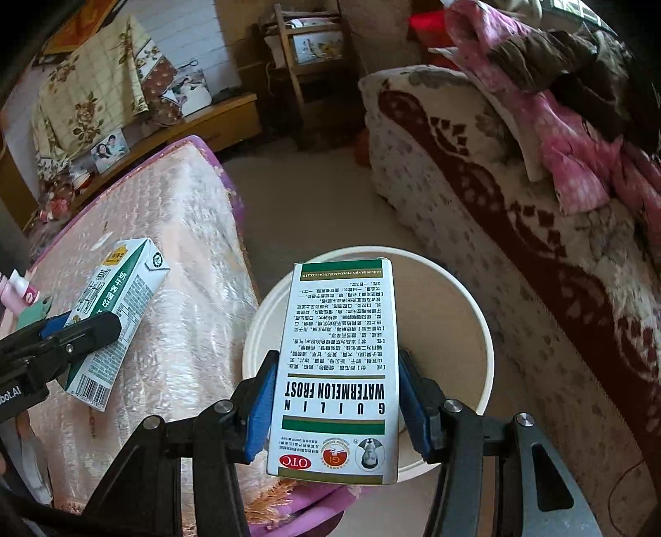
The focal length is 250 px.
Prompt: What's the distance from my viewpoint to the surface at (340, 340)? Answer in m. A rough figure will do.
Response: Maybe 0.11 metres.

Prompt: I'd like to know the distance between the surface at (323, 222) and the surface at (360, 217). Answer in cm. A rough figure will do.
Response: My estimate is 14 centimetres.

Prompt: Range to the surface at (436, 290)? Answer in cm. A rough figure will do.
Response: 30 centimetres or so.

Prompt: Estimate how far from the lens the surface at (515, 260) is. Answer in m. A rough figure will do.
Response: It's roughly 0.34 metres from the lens.

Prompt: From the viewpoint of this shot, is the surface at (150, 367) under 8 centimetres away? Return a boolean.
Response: false

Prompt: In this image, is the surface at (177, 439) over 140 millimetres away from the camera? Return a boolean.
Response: false

